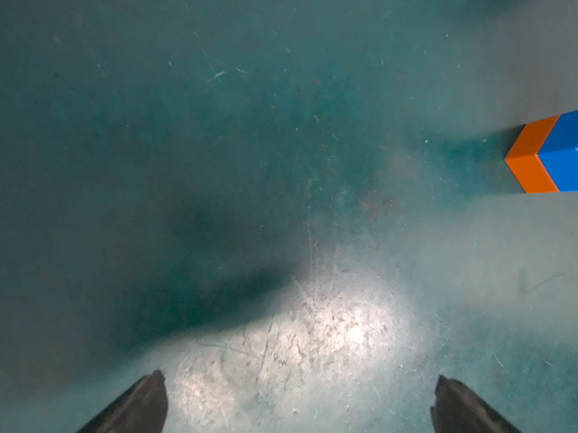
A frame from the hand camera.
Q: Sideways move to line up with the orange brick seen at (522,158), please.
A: right 13.2cm
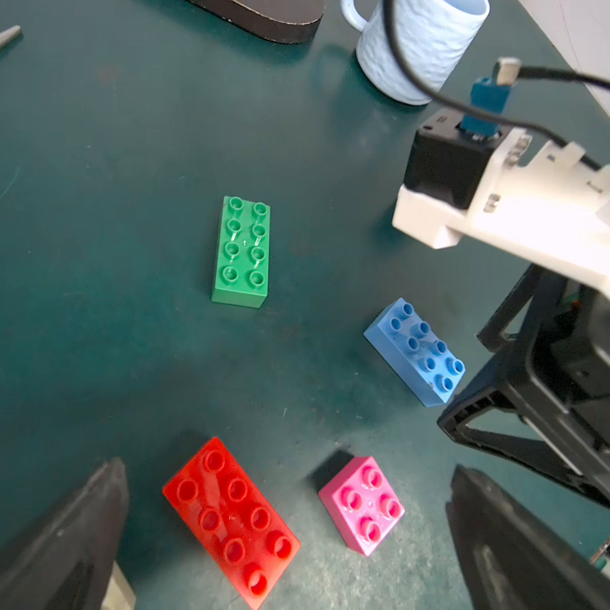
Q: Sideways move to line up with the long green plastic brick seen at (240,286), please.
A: left 2.8cm
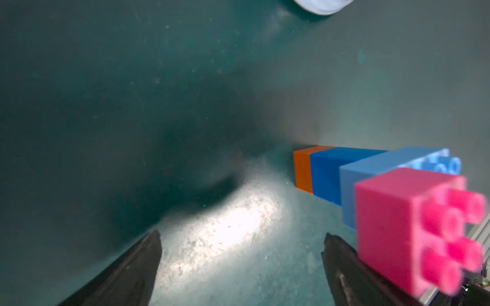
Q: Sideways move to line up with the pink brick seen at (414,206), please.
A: right 5.2cm
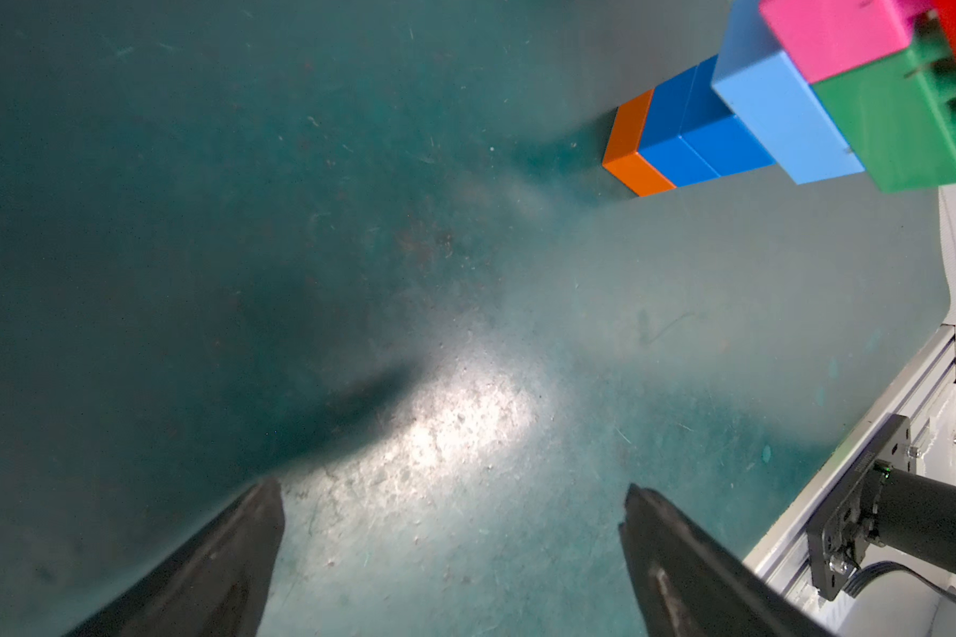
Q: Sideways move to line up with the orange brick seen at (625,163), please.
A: right 7.7cm
